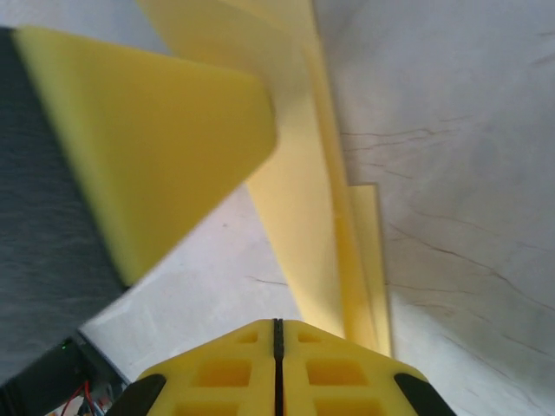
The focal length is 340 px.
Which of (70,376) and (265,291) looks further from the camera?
(70,376)

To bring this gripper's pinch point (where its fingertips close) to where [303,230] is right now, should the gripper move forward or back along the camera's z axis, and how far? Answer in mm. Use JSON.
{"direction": "forward", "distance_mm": 23}

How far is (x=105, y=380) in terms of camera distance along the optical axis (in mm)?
326

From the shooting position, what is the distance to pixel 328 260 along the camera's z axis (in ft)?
0.36

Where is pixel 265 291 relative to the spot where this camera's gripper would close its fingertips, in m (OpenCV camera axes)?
(-0.005, -0.001, 0.048)

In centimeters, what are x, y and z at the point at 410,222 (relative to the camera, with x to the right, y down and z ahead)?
(3.7, 0.4, 9.1)

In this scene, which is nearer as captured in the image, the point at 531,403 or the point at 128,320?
the point at 531,403

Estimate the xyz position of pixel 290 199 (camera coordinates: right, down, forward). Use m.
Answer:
(0.006, -0.003, 0.116)

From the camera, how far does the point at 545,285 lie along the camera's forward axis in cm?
7.4

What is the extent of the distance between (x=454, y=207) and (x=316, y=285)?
53 millimetres

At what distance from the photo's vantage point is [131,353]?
28.1 centimetres

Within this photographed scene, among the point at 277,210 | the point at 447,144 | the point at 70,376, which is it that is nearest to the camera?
the point at 447,144

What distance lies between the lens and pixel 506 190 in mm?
75

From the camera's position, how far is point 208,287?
17.0 centimetres

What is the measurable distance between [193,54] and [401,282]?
0.11m

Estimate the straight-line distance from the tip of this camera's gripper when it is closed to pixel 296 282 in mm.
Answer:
34

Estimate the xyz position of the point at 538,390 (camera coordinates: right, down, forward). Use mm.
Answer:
(63, 43, 80)

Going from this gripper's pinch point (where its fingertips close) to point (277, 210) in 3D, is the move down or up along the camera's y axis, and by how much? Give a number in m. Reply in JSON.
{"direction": "up", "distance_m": 0.035}

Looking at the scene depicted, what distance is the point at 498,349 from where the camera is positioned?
0.08 metres

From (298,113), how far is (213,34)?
0.04 meters

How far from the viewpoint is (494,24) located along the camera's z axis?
2.71 inches

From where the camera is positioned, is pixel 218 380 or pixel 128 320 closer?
pixel 218 380

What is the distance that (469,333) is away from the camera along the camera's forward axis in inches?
3.46

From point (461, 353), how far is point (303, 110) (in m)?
0.08

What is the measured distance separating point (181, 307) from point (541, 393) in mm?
165

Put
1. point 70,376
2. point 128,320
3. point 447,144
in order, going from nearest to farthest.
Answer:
point 447,144, point 128,320, point 70,376
